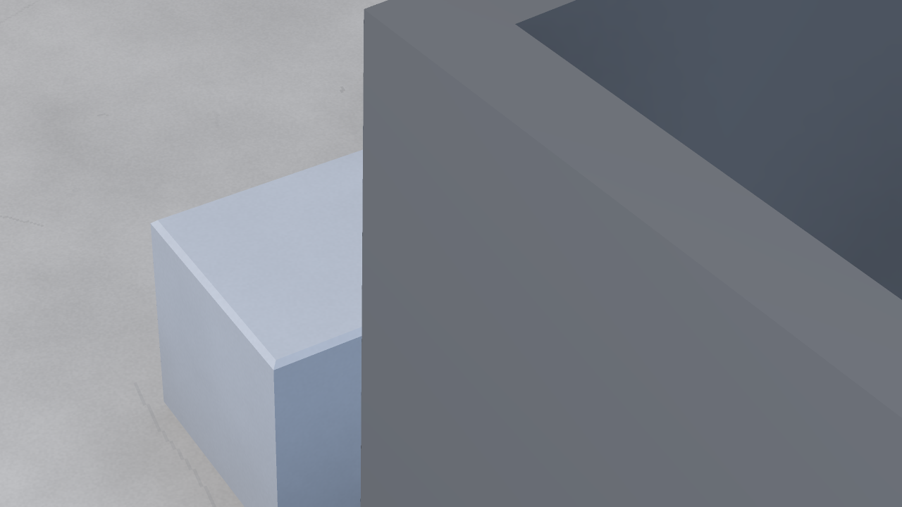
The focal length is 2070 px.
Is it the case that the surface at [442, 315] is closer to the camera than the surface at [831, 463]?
no
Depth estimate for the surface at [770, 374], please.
213 millimeters
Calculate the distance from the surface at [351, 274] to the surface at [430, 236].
142 millimeters
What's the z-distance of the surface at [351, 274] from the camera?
400 millimeters
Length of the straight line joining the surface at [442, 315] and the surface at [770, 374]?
62 millimeters
